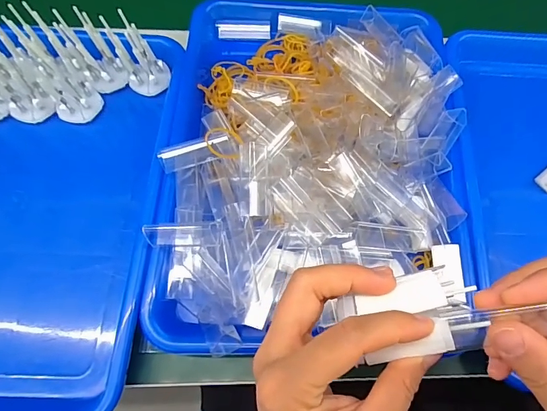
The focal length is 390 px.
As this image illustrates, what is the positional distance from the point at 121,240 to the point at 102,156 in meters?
0.09

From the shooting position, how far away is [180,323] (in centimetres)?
29.2

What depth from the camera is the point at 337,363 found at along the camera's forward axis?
166 mm

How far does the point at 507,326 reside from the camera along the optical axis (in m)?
0.16

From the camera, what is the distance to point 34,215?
35.2 cm

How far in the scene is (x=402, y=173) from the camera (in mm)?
322

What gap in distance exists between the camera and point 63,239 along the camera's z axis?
1.111 ft

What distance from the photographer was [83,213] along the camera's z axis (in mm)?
351

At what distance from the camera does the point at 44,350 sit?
308mm

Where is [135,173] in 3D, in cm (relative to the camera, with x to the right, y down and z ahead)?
(-12.1, -2.9, 36.5)

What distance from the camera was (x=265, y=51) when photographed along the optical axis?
15.68 inches

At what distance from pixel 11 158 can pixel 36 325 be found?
15.8cm

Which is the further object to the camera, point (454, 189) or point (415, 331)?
point (454, 189)

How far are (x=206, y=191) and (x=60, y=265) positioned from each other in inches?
5.06

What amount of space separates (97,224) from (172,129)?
100 millimetres

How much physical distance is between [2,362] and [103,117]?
0.21m

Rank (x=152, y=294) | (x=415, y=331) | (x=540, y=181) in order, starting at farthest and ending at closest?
1. (x=540, y=181)
2. (x=152, y=294)
3. (x=415, y=331)

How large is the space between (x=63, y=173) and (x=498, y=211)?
0.39 m

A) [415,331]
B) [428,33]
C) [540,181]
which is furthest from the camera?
[428,33]

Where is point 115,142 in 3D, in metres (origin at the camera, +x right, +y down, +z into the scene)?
(-0.145, -0.059, 0.382)

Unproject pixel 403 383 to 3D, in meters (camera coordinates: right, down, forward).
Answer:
(0.063, 0.086, 0.181)

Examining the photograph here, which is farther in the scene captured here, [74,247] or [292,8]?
[292,8]

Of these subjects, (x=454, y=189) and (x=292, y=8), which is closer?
(x=454, y=189)
